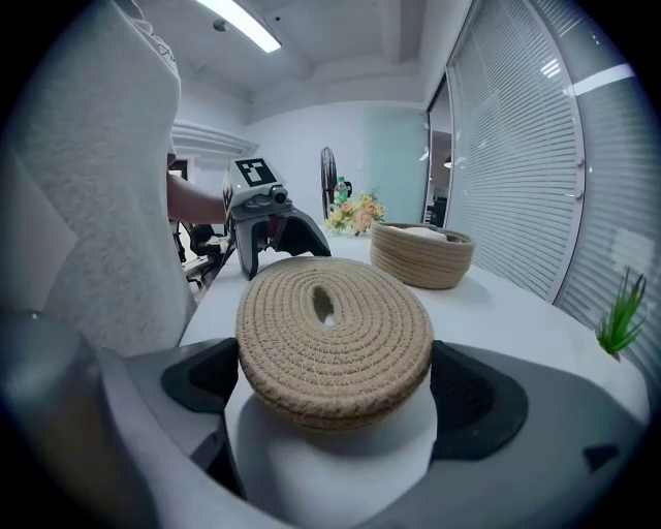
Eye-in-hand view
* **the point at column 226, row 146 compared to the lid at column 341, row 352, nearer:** the lid at column 341, row 352
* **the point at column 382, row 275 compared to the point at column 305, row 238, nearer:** the point at column 382, row 275
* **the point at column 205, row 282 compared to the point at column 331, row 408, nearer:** the point at column 331, row 408
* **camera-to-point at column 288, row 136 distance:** 197.1 cm
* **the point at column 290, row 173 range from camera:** 219.9 cm
